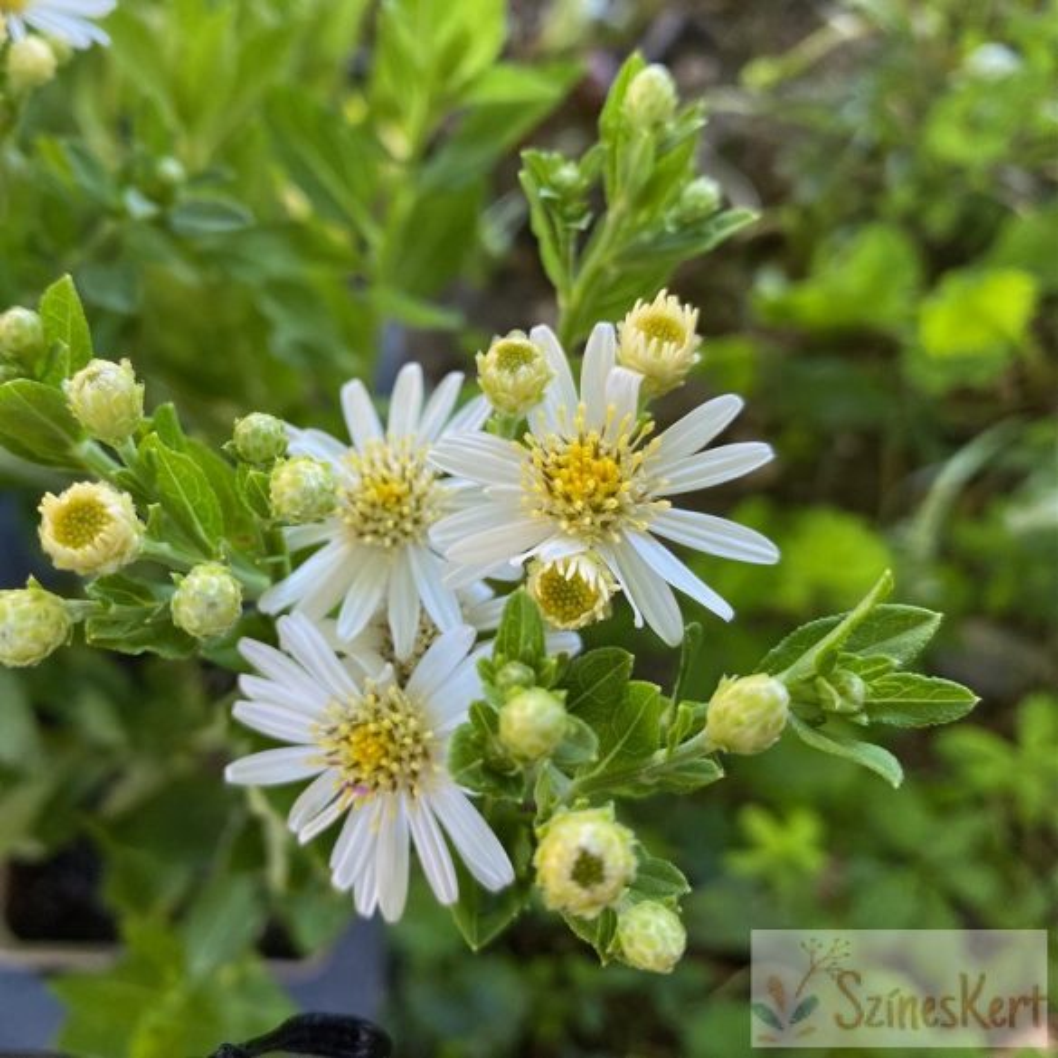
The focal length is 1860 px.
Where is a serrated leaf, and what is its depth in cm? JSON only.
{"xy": [917, 700], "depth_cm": 13.1}
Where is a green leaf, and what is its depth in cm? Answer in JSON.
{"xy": [185, 494], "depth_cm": 13.3}
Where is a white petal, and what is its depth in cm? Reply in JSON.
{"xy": [715, 536], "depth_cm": 13.6}
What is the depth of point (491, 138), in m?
0.192
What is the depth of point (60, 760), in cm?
20.2
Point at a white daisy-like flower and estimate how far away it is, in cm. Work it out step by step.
Position in the image: (603, 487)
Edge pixels: (436, 451), (776, 548)
Size in pixels = √((776 - 436)² + (548 - 451)²) = 354 px
Real size ≈ 2.6 cm
Depth = focal length · real size / size in pixels = 1860 · 2.6 / 354 = 13.7 cm
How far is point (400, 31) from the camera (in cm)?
18.4
